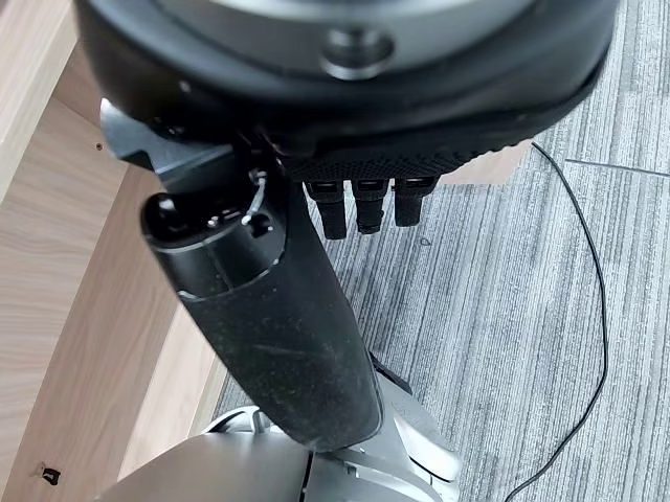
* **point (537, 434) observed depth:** 49.0 centimetres
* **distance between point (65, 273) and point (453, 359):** 71.5 centimetres
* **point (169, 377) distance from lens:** 55.7 centimetres
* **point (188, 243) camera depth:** 6.5 centimetres
